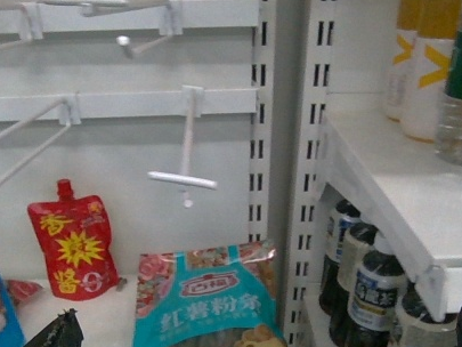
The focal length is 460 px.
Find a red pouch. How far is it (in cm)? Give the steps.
Pixel: (71, 226)
Edges: (42, 249), (110, 228)
Span in pixels = sqrt((110 - 42)^2 + (249 - 228)^2) = 71 px
Physical span: about 9.1 cm
Distance = focal length * physical span / span in pixels = 460 * 9.1 / 71 = 59.0 cm
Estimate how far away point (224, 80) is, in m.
0.562
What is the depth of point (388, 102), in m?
0.545
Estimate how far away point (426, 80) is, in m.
0.451
